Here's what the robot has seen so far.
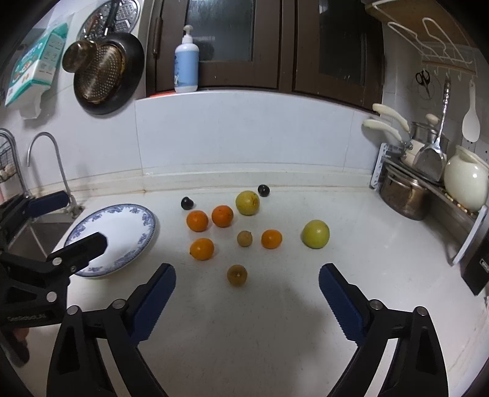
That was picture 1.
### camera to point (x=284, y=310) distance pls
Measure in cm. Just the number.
21.1

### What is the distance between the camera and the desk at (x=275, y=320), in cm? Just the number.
19.8

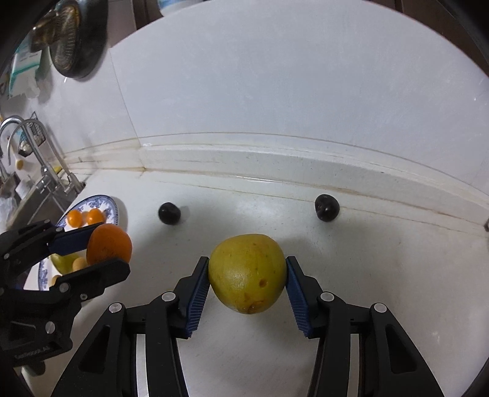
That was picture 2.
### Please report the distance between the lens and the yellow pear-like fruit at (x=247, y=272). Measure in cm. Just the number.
9.2

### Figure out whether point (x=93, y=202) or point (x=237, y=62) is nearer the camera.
point (x=237, y=62)

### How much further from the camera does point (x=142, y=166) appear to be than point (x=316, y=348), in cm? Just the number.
19.9

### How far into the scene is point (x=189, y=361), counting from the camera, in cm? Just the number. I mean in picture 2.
11.6

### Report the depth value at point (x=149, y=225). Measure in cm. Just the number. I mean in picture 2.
22.4

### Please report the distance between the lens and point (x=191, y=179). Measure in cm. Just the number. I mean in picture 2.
27.8

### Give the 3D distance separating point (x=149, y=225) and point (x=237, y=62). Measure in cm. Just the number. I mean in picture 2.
22.5

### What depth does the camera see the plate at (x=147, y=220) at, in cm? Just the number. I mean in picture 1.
33.6

